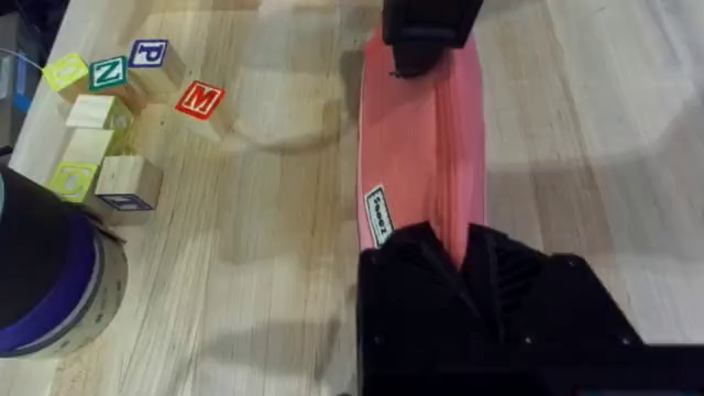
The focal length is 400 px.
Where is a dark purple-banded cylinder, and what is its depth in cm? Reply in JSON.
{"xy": [43, 285], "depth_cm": 22.0}
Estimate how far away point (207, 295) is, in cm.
27.0
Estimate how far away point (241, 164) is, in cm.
30.9
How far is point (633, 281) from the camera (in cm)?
25.5
